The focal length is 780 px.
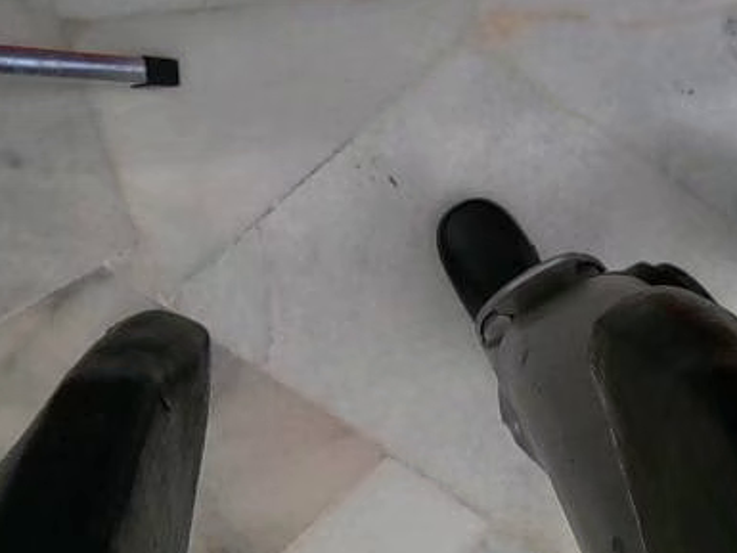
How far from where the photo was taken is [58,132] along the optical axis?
624 mm

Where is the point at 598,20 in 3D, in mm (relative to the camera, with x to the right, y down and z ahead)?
(178, -199, 602)

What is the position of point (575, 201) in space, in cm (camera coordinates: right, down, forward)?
(16.5, -6.0, 62.1)

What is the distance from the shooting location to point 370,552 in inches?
26.22

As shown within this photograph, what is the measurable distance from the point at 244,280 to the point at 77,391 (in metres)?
0.569

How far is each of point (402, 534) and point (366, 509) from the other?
0.126 feet

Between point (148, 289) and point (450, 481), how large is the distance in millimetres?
301

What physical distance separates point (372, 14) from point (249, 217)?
0.187 m

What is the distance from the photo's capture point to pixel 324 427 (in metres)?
0.651

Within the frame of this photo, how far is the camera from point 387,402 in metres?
0.646

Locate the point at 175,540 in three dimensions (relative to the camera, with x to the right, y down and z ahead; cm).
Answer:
(-2.1, 2.8, 8.1)

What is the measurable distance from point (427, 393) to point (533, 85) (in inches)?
10.33

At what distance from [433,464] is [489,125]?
0.931 feet

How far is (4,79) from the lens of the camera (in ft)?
2.031

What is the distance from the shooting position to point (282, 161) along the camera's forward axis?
0.622 m

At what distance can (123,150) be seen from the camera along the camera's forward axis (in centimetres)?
62.4

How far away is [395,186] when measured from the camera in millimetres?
623

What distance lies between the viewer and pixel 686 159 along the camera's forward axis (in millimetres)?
615
